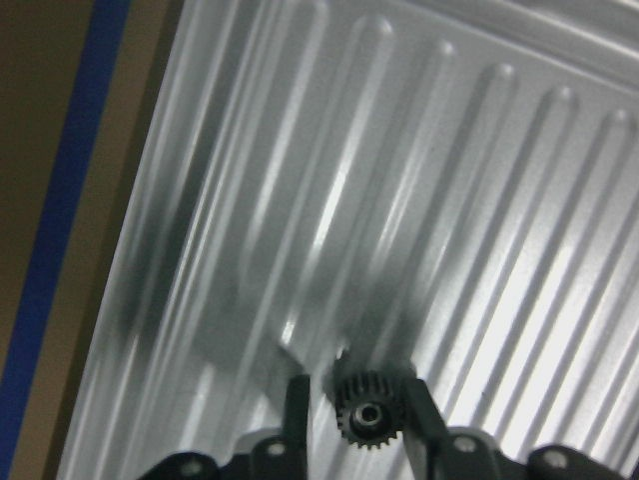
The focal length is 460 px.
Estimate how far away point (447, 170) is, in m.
0.144
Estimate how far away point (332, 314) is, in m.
0.150
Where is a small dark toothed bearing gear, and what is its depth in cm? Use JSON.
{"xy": [369, 409], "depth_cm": 14.6}
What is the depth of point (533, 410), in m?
0.158
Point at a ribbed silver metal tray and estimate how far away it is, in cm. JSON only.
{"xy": [384, 180], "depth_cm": 14.4}
